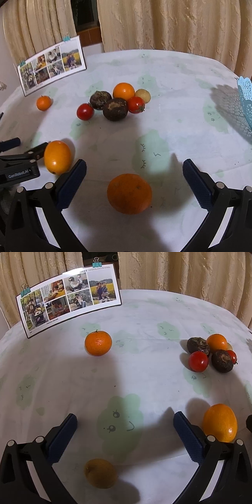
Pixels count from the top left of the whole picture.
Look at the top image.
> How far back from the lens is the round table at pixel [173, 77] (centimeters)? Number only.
26.4
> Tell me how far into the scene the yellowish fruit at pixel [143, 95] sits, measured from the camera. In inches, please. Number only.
7.6
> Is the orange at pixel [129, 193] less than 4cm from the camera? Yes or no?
no
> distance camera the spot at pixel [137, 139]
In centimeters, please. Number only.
15.5
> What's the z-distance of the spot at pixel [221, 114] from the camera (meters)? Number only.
0.163
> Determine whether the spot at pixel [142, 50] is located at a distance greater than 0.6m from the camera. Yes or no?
no
